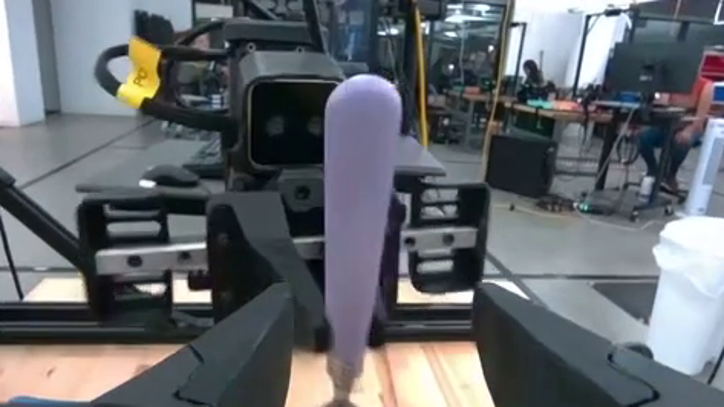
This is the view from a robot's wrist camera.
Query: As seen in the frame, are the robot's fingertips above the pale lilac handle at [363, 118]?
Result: no
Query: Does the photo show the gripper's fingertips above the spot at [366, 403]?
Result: yes
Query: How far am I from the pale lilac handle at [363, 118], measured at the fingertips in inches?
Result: 1.6
